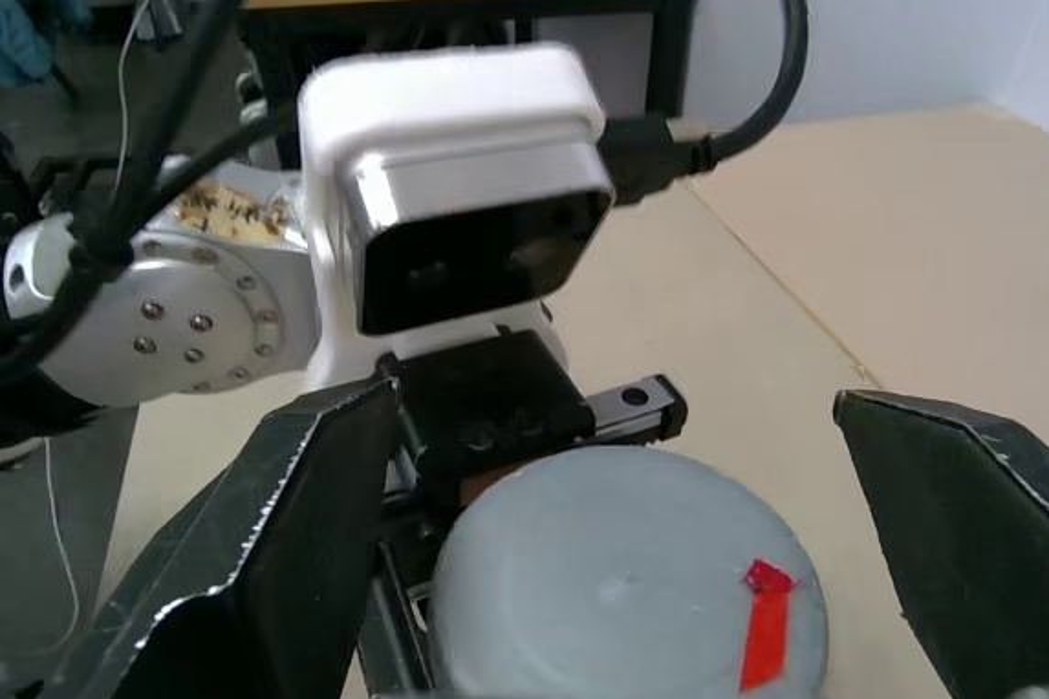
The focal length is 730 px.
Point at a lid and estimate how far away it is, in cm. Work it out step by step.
Position in the image: (627, 602)
Edges: (429, 602), (824, 602)
Apparent span = 824 - 429 = 395 px
Real span ≈ 5.2 cm
Distance = focal length * real span / apparent span = 730 * 5.2 / 395 = 9.6 cm
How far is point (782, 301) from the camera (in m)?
0.461
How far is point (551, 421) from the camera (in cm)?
14.7
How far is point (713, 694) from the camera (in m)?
0.078
